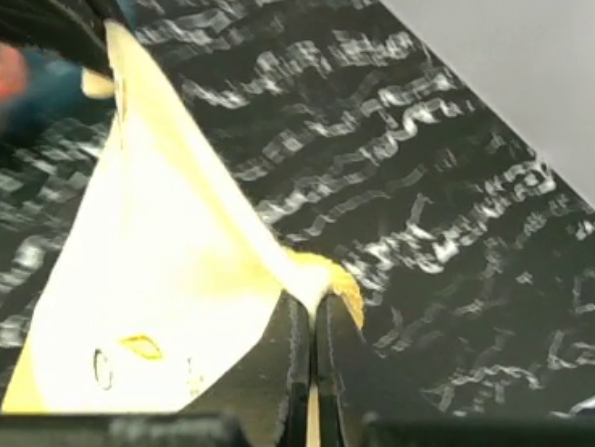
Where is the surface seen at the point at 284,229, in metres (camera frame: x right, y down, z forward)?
(-0.013, 0.006, 0.635)

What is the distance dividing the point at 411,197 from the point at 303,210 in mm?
118

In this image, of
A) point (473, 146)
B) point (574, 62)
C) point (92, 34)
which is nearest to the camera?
point (92, 34)

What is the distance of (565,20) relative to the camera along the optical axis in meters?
0.61

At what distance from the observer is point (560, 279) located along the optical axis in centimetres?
63.4

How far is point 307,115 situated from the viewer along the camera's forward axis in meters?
0.72

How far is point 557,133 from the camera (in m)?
0.69

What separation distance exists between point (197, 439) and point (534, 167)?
28.83 inches

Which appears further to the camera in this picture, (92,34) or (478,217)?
(478,217)

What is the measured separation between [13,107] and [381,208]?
0.39 metres

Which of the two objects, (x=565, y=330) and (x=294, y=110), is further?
(x=294, y=110)

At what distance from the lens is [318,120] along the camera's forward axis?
715mm

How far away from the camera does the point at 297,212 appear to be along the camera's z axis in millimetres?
647

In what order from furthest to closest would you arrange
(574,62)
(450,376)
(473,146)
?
1. (473,146)
2. (574,62)
3. (450,376)

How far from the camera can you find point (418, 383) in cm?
56.4

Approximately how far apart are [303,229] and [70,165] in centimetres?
24.8

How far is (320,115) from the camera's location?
0.72m

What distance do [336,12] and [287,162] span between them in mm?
253

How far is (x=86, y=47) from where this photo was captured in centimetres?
23.2

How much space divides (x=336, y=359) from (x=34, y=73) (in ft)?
2.13

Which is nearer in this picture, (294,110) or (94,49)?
(94,49)

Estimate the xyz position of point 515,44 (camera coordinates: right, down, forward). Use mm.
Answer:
(237, -195, 676)

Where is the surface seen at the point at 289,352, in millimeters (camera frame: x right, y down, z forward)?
(-1, 21, 104)
